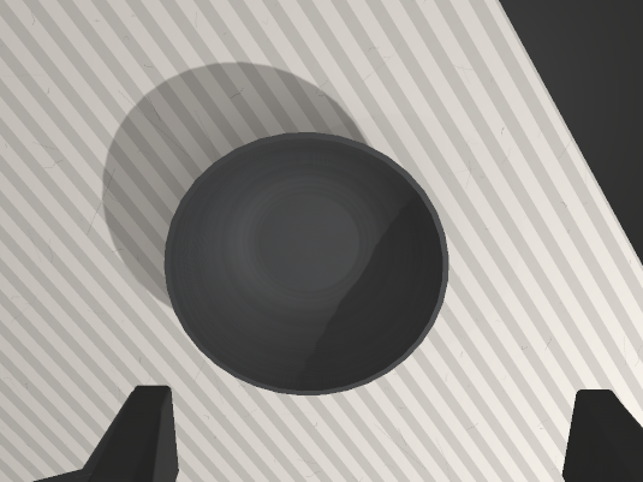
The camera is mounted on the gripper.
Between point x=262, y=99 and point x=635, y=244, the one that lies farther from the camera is point x=635, y=244.
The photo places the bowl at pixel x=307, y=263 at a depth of 37 cm.
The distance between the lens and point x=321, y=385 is 35 cm.
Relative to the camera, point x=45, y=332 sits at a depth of 39 cm.
